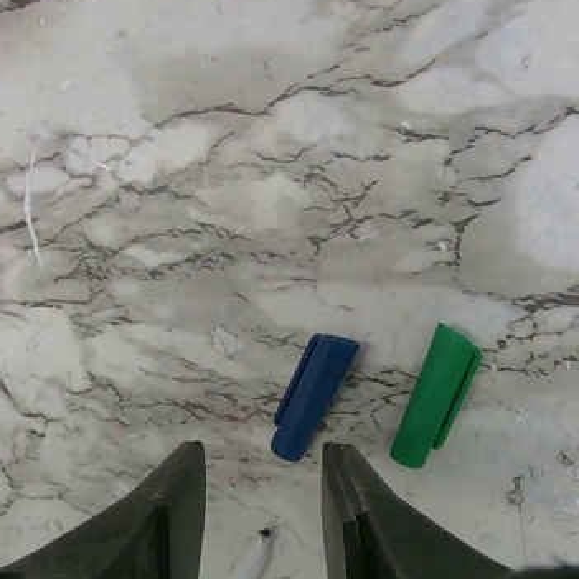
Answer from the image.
If I tell a helper to swap the green pen cap at <452, 358> with the blue pen cap at <329, 355>, in which direction would they carry the green pen cap at <452, 358> across the image, right or left?
(1) right
(2) left
Answer: 2
Suppose the picture is mirrored left-to-right. Is the blue pen cap at <329, 355> then to the right or left of the green pen cap at <452, 358>?
(1) left
(2) right
Answer: 2
